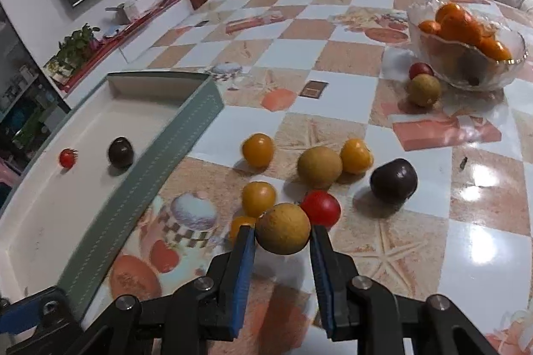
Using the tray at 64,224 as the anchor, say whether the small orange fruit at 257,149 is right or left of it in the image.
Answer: right
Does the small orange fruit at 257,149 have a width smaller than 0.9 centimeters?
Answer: no
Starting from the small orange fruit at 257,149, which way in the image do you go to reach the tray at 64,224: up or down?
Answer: down
